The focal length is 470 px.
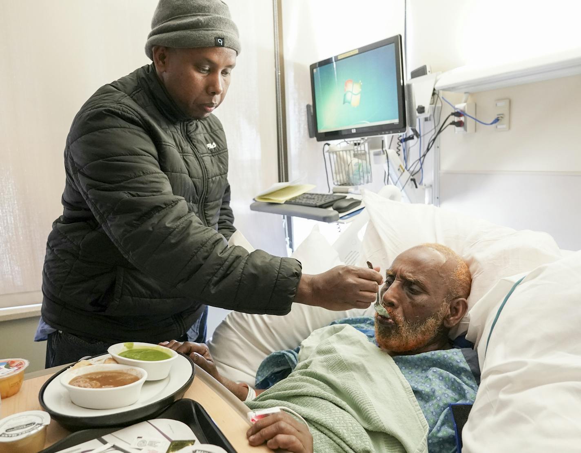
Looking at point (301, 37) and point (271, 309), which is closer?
point (271, 309)

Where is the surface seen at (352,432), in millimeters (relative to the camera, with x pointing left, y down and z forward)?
(-137, 454, 1031)

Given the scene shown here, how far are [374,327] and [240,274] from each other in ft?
2.23

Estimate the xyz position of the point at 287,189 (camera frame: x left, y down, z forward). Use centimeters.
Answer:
(2, -20, 251)

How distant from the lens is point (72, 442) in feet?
2.46

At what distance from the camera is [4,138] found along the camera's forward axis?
2057 millimetres

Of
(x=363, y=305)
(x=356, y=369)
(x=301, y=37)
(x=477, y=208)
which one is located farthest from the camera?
(x=301, y=37)

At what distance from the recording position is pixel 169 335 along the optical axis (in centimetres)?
143

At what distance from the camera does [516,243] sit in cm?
145

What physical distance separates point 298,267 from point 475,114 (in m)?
1.61

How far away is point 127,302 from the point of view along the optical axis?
130 cm

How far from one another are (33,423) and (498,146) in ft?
6.94

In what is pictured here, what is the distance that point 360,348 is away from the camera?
136 cm

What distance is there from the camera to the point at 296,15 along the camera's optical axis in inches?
113

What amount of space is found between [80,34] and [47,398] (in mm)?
1869

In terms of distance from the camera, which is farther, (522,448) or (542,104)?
(542,104)

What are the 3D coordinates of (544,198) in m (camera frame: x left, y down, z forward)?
(-1.11, -0.12, 2.05)

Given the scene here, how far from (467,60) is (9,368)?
2.27 meters

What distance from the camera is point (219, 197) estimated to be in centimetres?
150

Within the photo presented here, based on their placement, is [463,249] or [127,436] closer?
[127,436]

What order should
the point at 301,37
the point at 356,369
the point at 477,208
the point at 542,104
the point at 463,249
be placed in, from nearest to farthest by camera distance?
the point at 356,369, the point at 463,249, the point at 542,104, the point at 477,208, the point at 301,37

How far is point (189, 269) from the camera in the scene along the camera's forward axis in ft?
3.43

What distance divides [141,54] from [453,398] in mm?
2083
